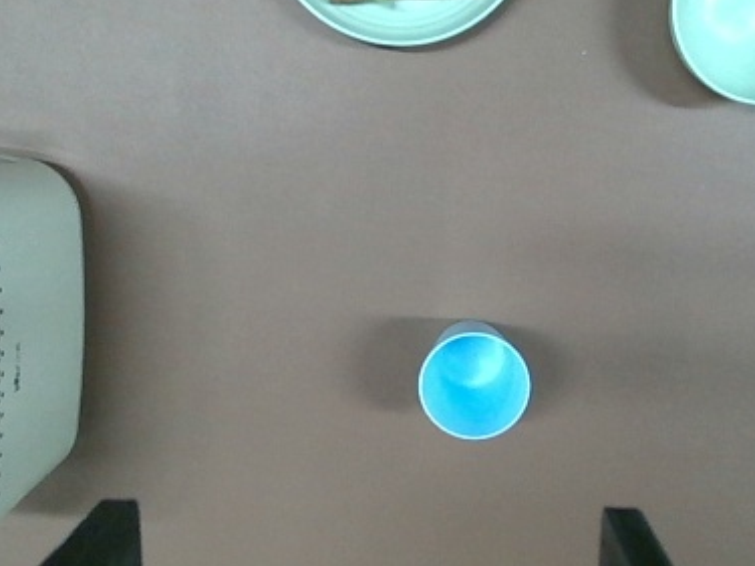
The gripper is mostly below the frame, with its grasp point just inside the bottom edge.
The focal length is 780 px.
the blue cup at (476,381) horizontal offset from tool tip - 5.2 cm to the right
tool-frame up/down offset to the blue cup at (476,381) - 7.4 cm down
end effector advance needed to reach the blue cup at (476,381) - 43.4 cm
